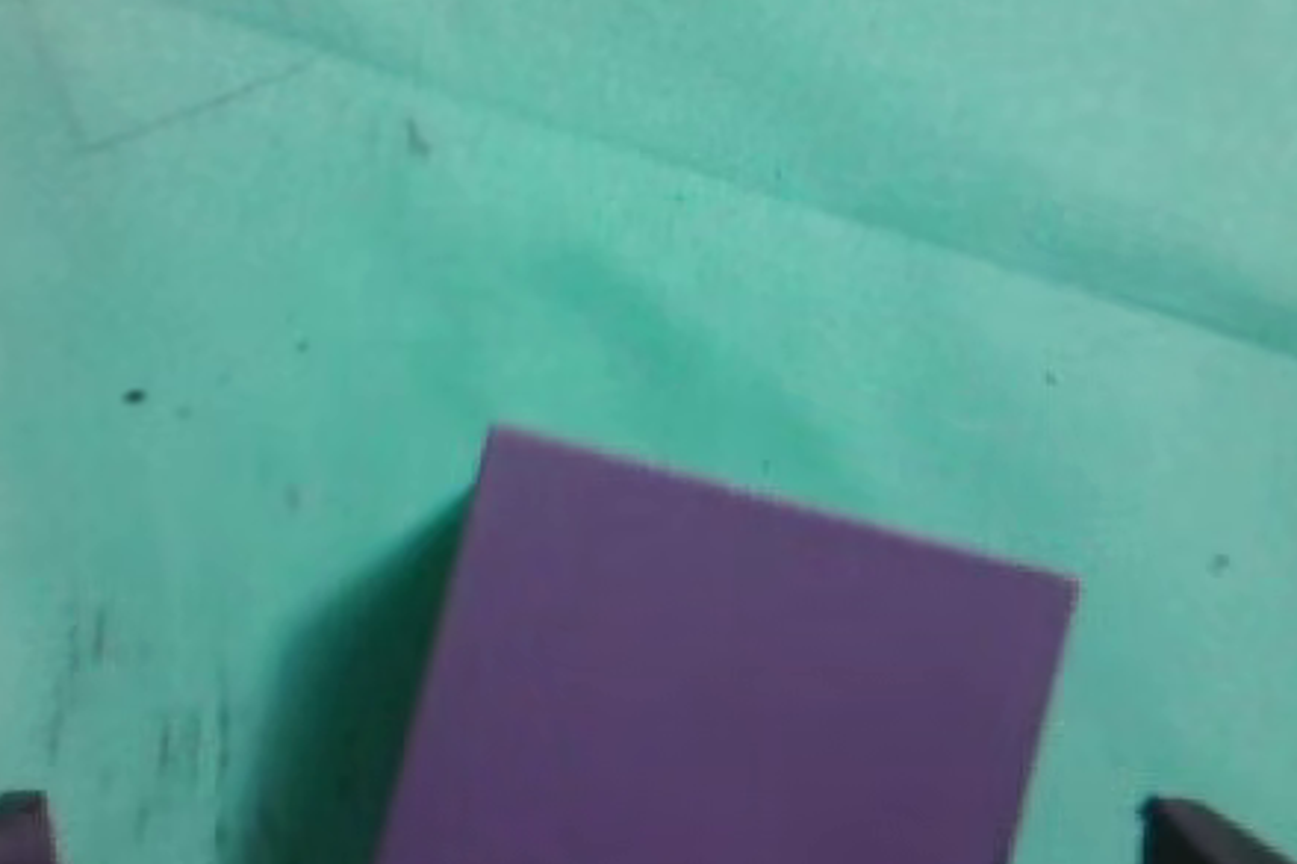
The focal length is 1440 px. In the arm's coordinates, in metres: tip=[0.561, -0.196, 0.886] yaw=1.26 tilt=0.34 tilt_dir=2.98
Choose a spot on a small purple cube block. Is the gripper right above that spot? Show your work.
Small purple cube block: at (708, 830)
Spot straight below the gripper: (590, 734)
Gap right in the picture ≈ 0.011 m
Gap up in the picture ≈ -0.008 m
Picture right, in the arm's axes = (cos(yaw), sin(yaw)) = (cos(1.26), sin(1.26)) = (0.306, 0.952)
Picture up, in the arm's axes = (-sin(yaw), cos(yaw)) = (-0.952, 0.306)
Move = gap right × picture right + gap up × picture up = 0.011 × (0.306, 0.952) + (-0.008) × (-0.952, 0.306) = (0.011, 0.008) m
Target = tip + move = (0.561, -0.196) + (0.011, 0.008) = (0.572, -0.188) m
Length of the move = √(0.011² + 0.008²) = 0.014 m
Lined up (within 0.02 m)? 0.014 < 0.02, so yes
